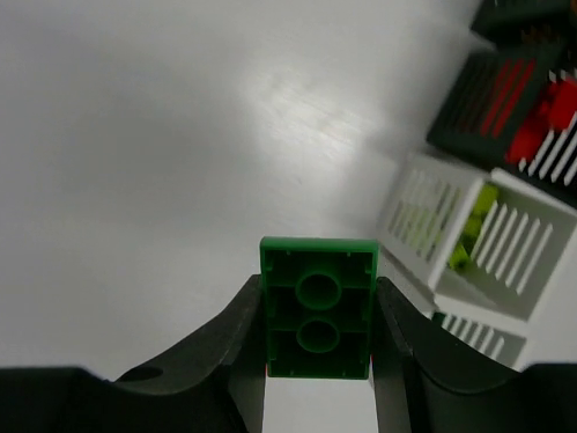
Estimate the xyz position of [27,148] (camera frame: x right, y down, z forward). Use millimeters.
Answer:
(-170, -44, 310)

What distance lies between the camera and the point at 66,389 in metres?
0.04

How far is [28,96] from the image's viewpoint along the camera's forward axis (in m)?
0.30

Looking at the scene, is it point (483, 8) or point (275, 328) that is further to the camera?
point (483, 8)

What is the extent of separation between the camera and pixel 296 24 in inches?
12.30

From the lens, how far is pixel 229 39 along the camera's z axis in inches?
12.18

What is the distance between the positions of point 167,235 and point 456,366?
29.0cm

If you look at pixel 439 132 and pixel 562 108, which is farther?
pixel 439 132

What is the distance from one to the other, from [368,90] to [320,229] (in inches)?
4.34

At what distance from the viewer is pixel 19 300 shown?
0.34 metres

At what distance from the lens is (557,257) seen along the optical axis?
272mm

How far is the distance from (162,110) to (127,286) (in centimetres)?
13.0

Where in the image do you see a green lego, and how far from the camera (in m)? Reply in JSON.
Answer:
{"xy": [322, 310], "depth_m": 0.131}

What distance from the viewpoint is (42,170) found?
1.035 feet

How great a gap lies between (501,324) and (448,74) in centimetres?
18.6

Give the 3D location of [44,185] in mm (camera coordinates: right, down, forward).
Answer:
(-163, -21, 318)

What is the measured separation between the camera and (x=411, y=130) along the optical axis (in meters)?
0.34

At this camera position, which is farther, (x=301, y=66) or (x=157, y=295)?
(x=157, y=295)
